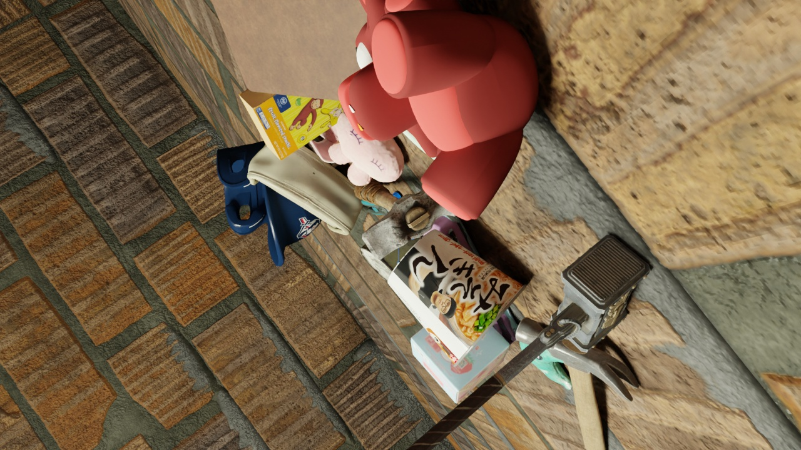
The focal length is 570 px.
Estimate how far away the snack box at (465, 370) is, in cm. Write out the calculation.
Edges: (421, 329), (474, 390)
Real size ≈ 10.9 cm
Size in pixels = √((474 − 421)² + (390 − 329)²) = 81 px
Distance = focal length × real size ÷ size in pixels = 570 × 10.9 ÷ 81 = 76.7 cm
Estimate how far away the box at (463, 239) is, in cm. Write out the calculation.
Edges: (439, 217), (514, 337)
Real size ≈ 18.9 cm
Size in pixels = √((514 − 439)² + (337 − 217)²) = 142 px
Distance = focal length × real size ÷ size in pixels = 570 × 18.9 ÷ 142 = 75.9 cm
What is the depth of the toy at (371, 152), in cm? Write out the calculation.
Edges: (331, 129), (404, 166)
Real size ≈ 10.5 cm
Size in pixels = √((404 − 331)² + (166 − 129)²) = 82 px
Distance = focal length × real size ÷ size in pixels = 570 × 10.5 ÷ 82 = 73.0 cm
